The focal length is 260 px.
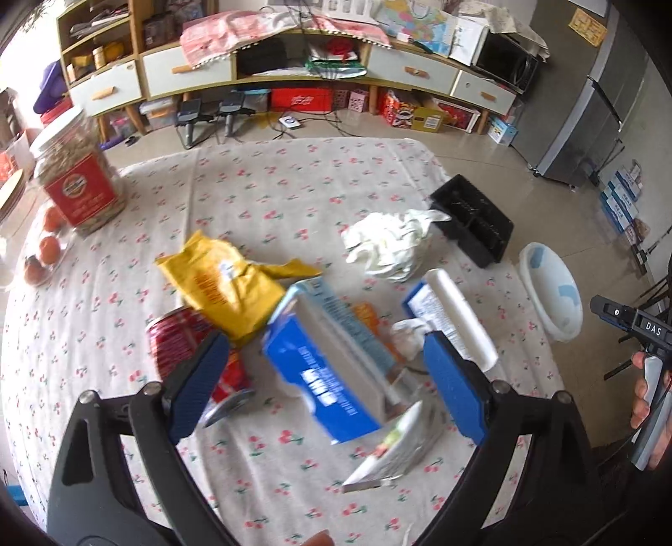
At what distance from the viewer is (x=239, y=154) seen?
13.00 inches

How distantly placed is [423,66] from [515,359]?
1209 mm

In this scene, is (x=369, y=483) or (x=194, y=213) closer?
(x=369, y=483)

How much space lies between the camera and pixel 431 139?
1.07m

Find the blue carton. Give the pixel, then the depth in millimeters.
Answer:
[324,360], 144 millimeters

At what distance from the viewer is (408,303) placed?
0.23 metres

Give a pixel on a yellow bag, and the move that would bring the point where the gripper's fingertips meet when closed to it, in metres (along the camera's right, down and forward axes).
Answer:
(223, 286), offset (-0.089, -0.015, 0.084)

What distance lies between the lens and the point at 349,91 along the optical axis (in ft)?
3.40

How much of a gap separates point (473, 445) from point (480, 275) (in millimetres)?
196

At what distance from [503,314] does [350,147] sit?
317 mm

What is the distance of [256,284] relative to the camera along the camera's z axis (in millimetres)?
214

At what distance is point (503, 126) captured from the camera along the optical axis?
118.5cm

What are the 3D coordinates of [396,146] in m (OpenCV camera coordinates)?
(0.117, -0.195, 0.385)

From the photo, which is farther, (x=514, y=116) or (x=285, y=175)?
(x=514, y=116)

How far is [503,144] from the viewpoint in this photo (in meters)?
1.28

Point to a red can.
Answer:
(188, 348)

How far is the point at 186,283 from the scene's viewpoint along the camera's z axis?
0.679 ft

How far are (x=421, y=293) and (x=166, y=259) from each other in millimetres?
233

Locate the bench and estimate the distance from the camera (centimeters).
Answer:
[268, 197], 29.3 centimeters

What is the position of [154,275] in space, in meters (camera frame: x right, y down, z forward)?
(-0.172, 0.012, 0.219)

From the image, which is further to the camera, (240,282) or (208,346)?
(240,282)
